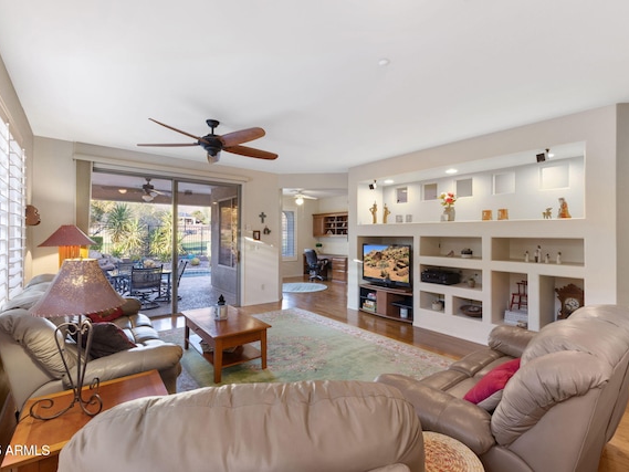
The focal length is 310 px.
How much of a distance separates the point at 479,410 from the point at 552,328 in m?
0.49

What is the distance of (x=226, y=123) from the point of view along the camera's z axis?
140 inches

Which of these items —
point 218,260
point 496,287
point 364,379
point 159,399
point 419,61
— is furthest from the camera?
point 218,260

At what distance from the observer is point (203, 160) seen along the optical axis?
17.5ft

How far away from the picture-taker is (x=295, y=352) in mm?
3626

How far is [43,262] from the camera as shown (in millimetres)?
4206

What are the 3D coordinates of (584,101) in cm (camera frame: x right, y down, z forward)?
(251, -125, 284)

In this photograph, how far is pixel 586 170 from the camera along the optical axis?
3.09 m

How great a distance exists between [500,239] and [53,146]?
598 cm

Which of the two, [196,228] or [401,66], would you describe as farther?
[196,228]

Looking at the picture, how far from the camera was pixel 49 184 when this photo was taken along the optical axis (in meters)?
4.22

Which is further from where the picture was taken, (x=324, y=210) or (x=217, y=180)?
(x=324, y=210)

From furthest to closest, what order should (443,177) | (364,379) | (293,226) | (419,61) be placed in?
1. (293,226)
2. (443,177)
3. (364,379)
4. (419,61)

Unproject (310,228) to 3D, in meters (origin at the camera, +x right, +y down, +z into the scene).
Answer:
(-0.13, -0.26, 10.45)

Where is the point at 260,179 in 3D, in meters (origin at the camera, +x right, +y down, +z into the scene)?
(-1.07, -1.12, 6.25)

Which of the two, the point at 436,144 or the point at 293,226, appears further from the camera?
the point at 293,226

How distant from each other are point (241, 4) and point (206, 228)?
4.40 metres

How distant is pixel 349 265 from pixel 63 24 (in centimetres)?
476

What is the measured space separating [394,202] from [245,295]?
3294 mm

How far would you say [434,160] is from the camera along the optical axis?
4.37 m

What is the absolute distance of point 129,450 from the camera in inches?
22.1

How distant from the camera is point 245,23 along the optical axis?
1893 millimetres

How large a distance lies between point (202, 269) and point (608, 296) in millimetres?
5592
